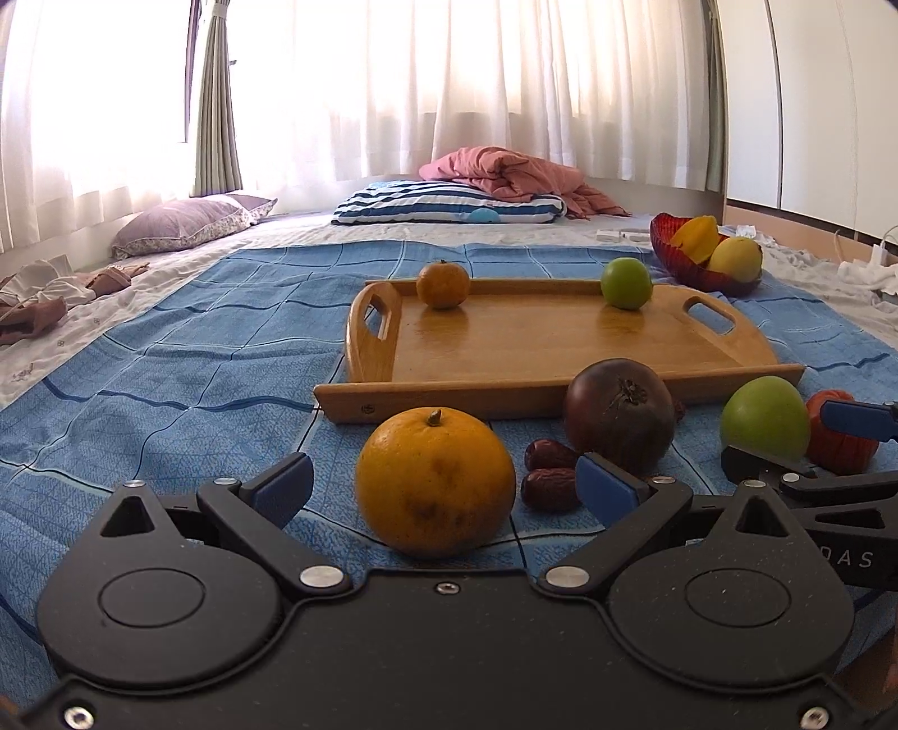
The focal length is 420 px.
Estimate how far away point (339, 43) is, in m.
1.388
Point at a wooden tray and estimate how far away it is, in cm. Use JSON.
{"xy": [539, 351], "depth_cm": 34.0}
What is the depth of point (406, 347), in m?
0.345
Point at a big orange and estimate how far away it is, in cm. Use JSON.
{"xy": [435, 482], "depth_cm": 14.3}
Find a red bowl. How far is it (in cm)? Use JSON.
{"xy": [671, 250], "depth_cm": 57.8}
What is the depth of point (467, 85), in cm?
151.4
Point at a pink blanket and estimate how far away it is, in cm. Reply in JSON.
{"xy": [505, 174], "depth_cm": 118.9}
